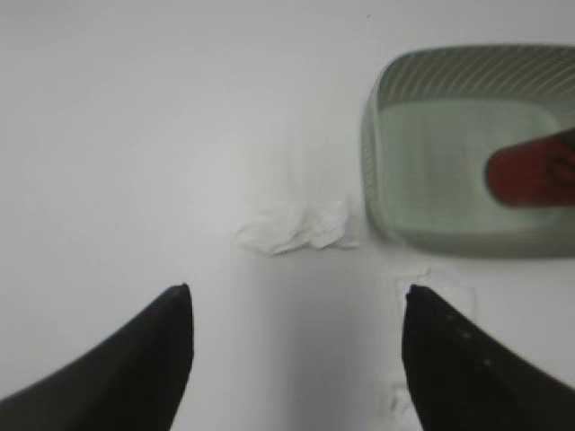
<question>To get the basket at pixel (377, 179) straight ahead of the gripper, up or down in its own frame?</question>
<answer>down</answer>
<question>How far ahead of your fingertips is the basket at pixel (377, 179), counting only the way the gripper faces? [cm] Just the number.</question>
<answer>26.9</answer>
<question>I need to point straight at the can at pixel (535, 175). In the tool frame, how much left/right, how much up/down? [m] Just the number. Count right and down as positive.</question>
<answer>(0.183, 0.027)</answer>
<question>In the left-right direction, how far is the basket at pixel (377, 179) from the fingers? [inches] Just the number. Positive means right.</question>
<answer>2.9</answer>
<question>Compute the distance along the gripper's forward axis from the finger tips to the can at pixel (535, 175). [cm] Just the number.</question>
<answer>22.5</answer>
